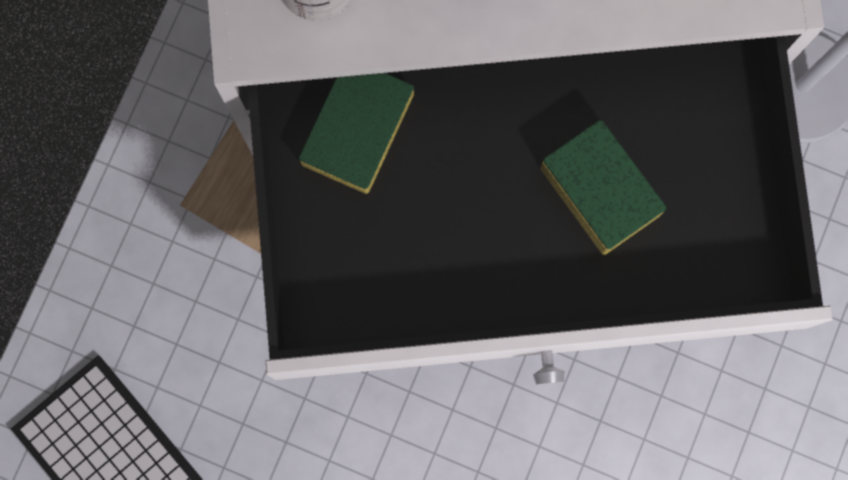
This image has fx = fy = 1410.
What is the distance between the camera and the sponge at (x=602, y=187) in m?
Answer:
~1.22 m
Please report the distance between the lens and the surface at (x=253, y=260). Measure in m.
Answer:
~1.66 m
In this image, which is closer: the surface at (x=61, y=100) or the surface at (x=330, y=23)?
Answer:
the surface at (x=330, y=23)
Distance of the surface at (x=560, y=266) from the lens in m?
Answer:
~1.25 m
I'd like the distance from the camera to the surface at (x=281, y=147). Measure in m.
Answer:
~1.26 m
